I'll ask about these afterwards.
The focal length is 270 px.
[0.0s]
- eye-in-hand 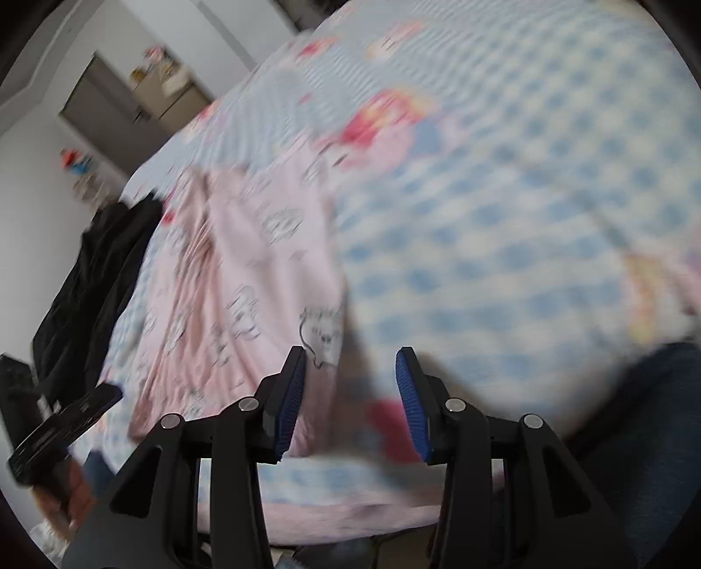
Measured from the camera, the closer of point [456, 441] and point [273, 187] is point [456, 441].
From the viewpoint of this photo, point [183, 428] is 6.2 centimeters away.
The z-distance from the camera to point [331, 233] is 19.6 centimeters.
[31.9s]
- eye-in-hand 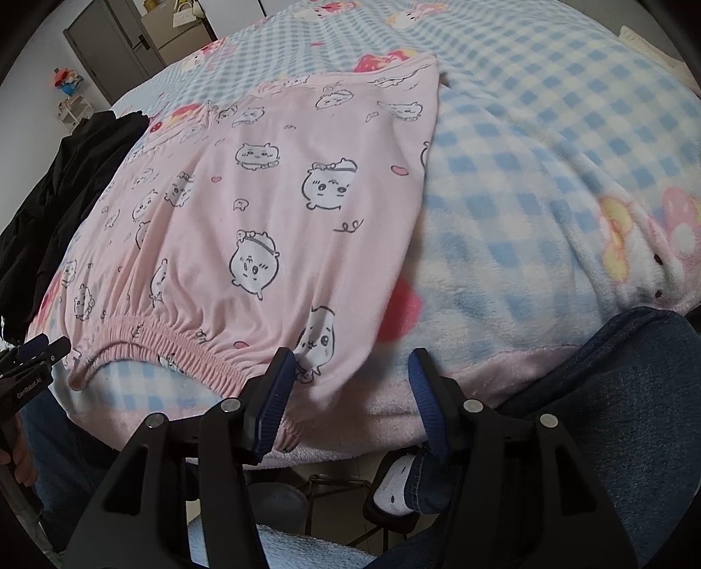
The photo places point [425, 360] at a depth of 10.3 centimeters.
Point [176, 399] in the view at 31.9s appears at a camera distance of 13.2 centimeters.
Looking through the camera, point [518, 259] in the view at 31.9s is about 11.6 centimeters away.
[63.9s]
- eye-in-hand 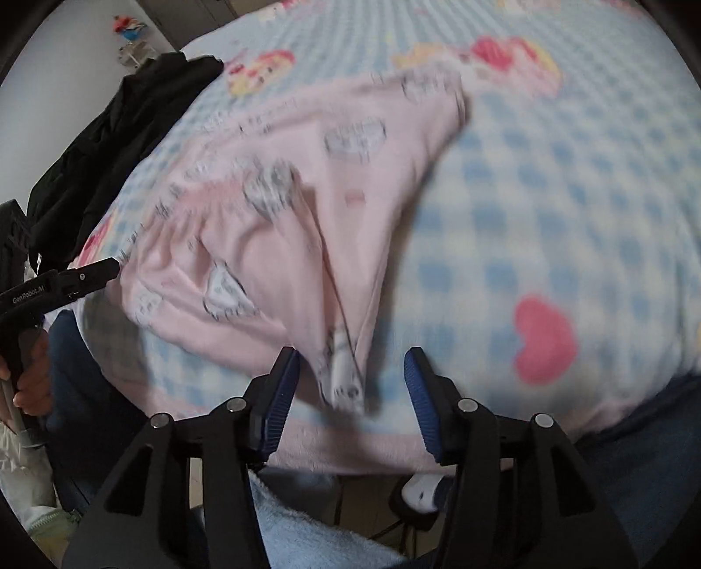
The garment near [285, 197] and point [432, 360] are 10.6 centimeters apart.
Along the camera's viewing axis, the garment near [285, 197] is 13.0 centimeters out.
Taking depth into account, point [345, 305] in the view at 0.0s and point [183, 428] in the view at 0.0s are 11.8 centimeters apart.
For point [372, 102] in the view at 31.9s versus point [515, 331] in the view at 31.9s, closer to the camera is point [515, 331] in the view at 31.9s.
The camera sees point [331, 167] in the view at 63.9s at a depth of 14.7 centimeters.
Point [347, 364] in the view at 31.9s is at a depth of 11.3 centimeters.
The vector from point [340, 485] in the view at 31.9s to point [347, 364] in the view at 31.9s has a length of 53.8 centimeters.
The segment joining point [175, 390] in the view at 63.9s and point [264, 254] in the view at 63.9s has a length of 12.0 centimeters.
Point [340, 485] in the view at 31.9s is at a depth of 47.8 centimeters.
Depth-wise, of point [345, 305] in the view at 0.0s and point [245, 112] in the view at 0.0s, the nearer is point [345, 305] in the view at 0.0s.
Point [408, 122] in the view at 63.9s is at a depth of 14.9 centimeters.
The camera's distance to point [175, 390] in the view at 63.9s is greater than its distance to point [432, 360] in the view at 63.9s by 3.7 centimeters.
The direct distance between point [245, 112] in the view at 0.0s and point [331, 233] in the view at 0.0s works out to 55.3 centimeters.
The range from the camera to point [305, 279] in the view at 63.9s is 11.8 centimeters.
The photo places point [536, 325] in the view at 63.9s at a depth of 9.8 centimeters.
